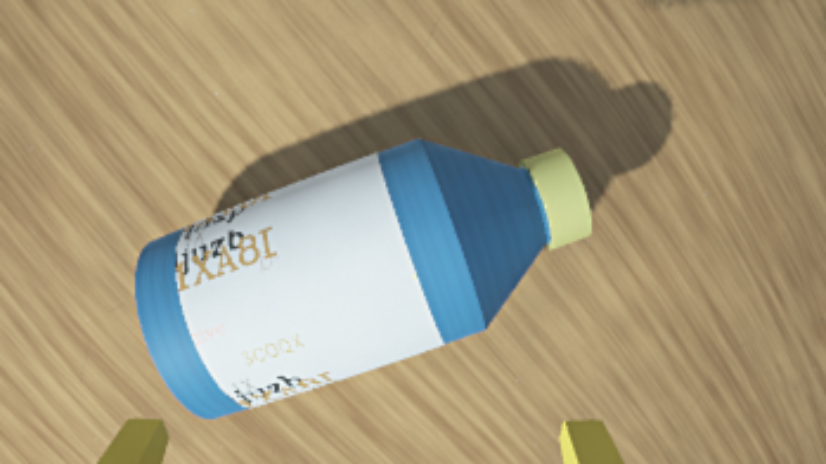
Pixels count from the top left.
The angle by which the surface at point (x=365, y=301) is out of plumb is 87°.
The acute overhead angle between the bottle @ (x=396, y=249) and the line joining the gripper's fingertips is 18°.
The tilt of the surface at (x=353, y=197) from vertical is 40°.
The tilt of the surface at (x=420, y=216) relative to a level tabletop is 27°.
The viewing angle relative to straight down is 12°.
